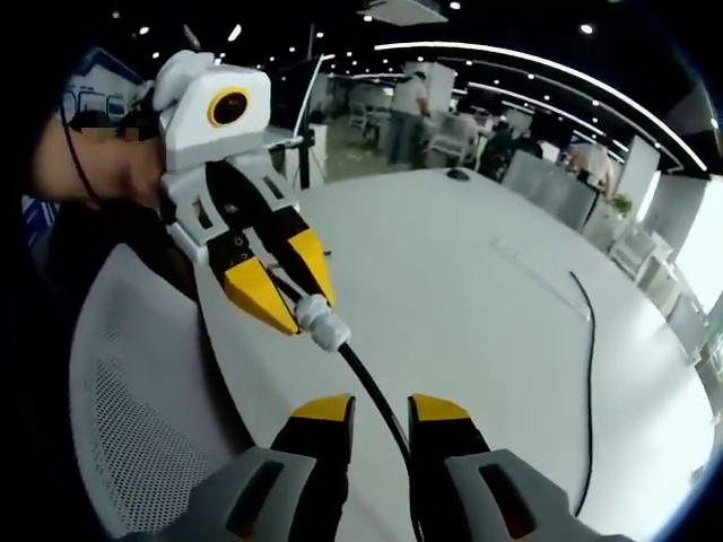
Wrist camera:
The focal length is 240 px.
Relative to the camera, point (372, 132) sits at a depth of 384.0 cm.
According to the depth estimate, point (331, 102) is 426.5 cm from the camera.
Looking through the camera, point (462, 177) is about 85.3 cm away.
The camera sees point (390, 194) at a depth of 64.2 cm.
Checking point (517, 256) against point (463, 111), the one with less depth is point (517, 256).
